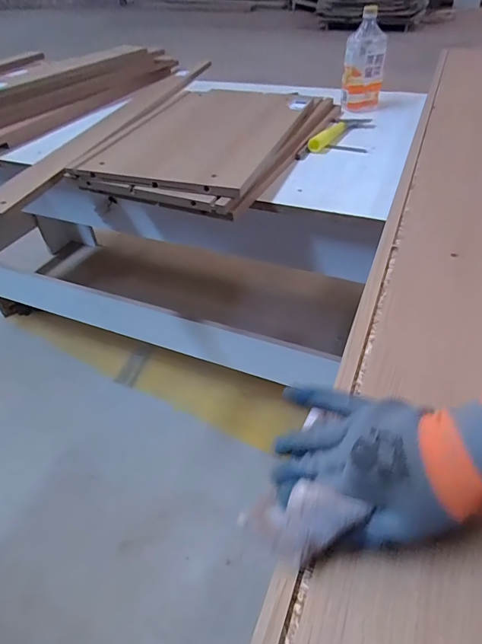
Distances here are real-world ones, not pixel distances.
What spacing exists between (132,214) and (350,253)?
0.495 m

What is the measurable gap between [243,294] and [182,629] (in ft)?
3.664

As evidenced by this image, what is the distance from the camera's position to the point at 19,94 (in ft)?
3.457

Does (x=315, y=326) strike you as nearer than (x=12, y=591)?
No

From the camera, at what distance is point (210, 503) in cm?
107.2

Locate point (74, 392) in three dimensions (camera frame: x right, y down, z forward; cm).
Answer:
(-55.4, 23.5, 140.7)

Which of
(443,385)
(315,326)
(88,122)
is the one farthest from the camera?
(315,326)

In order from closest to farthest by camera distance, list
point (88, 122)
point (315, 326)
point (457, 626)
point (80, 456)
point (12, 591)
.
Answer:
point (457, 626) → point (12, 591) → point (88, 122) → point (80, 456) → point (315, 326)

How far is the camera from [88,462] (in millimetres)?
1216

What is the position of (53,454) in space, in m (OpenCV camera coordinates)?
(-0.565, 0.400, 1.272)

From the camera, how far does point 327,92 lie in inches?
43.86

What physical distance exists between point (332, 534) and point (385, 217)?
0.538m

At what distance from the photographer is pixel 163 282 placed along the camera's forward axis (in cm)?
182.0

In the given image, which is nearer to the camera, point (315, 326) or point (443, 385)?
point (443, 385)

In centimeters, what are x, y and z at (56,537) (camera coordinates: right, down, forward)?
(-46.2, 54.1, 105.8)

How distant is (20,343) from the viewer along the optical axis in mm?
1605

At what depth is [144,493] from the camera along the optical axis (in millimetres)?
1113

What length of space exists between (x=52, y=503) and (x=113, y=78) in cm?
123.8

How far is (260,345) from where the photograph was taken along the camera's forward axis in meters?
1.110

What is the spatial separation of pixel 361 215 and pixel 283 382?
57.4 centimetres

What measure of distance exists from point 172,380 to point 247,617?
74.8cm

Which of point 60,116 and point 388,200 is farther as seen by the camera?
point 60,116

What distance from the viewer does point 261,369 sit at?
3.818ft
